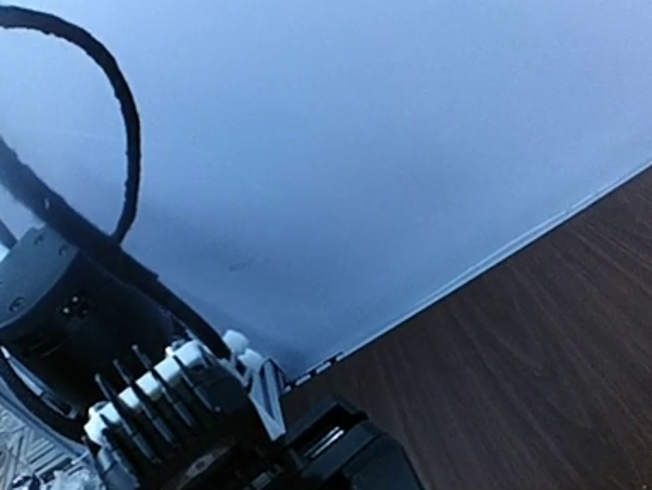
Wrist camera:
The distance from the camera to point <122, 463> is 10.2 centimeters.
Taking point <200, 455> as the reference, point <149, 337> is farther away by 9.1 centimeters.
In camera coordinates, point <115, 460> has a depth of 10.3 centimeters.
